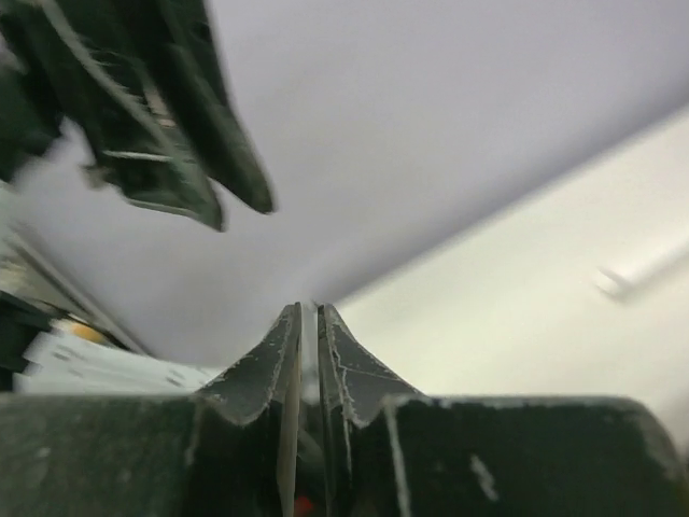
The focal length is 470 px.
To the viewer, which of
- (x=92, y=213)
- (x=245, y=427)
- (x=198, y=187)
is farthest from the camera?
(x=92, y=213)

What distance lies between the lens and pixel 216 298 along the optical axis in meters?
0.77

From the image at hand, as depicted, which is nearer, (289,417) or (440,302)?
(289,417)

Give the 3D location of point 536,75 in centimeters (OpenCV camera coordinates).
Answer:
(26.8, -25.6, 66.9)

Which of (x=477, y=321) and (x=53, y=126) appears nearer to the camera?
(x=53, y=126)

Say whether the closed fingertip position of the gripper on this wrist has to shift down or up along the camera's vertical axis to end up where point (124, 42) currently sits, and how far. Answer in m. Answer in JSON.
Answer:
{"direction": "up", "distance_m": 0.101}

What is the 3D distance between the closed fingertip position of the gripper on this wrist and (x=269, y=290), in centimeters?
63.9

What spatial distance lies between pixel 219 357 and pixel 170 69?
2.333 feet

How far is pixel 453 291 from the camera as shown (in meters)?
0.63

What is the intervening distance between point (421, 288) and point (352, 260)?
14.6 cm

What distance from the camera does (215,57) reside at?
0.614ft

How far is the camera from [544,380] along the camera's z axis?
47.4 cm

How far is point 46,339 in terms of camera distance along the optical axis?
409mm

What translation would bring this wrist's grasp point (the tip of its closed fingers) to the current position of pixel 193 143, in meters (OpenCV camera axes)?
(-0.053, -0.067, 0.047)

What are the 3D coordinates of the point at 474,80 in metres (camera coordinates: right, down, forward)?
(0.178, -0.247, 0.657)

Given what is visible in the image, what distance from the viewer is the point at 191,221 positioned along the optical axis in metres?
0.69

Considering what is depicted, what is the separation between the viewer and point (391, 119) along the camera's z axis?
66.4 cm

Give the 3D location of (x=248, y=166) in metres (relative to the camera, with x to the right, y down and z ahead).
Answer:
(-0.037, -0.035, 0.174)

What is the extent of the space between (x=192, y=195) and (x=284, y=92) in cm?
48.9

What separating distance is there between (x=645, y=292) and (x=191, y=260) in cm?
59.5

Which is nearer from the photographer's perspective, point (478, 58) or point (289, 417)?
point (289, 417)

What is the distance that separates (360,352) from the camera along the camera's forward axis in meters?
0.10

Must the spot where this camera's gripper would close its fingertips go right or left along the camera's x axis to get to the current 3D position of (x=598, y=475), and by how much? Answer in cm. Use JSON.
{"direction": "right", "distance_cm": 2.9}

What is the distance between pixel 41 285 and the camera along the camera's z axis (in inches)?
26.17

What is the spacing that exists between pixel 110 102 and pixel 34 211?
567 mm

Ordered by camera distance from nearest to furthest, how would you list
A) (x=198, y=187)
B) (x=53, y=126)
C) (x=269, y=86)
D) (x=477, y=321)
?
1. (x=198, y=187)
2. (x=53, y=126)
3. (x=477, y=321)
4. (x=269, y=86)

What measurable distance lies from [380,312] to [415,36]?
1.231 ft
